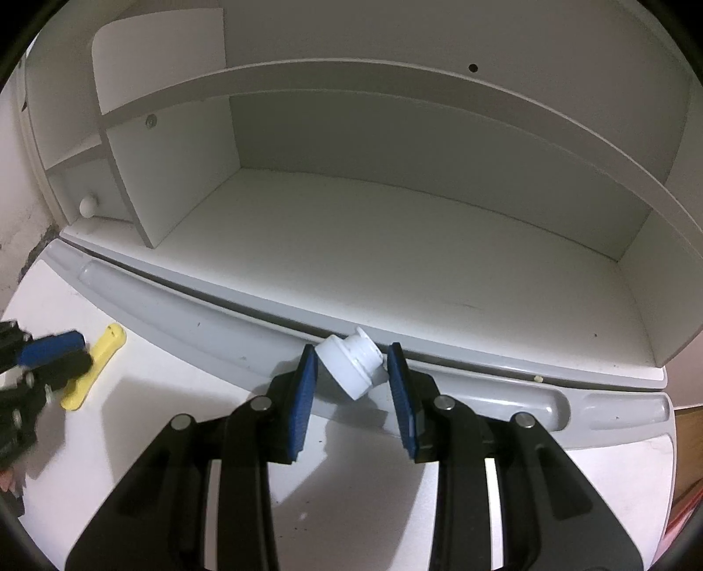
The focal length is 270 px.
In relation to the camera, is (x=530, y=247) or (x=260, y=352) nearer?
(x=260, y=352)

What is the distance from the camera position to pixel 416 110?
174 millimetres

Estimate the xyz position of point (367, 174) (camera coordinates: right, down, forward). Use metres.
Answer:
(0.013, -0.107, 0.229)

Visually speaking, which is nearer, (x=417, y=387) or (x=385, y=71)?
(x=385, y=71)

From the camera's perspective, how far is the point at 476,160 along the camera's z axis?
0.623 ft

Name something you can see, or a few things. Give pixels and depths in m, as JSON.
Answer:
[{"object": "small white plastic cap", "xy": [352, 365], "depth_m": 0.108}]

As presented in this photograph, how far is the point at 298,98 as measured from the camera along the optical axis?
0.185 m

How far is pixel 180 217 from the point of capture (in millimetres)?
210

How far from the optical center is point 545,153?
0.528ft

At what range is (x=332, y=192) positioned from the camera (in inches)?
8.85

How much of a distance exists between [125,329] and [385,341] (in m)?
0.170

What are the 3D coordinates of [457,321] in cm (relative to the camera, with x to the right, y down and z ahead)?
(5.9, 1.7, 14.4)

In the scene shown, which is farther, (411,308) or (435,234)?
(435,234)

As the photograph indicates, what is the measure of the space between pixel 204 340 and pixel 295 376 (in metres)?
0.073

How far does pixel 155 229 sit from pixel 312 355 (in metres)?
0.191

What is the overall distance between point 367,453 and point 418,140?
220 mm

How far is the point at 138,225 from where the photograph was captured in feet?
0.544

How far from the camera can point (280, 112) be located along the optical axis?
7.76 inches
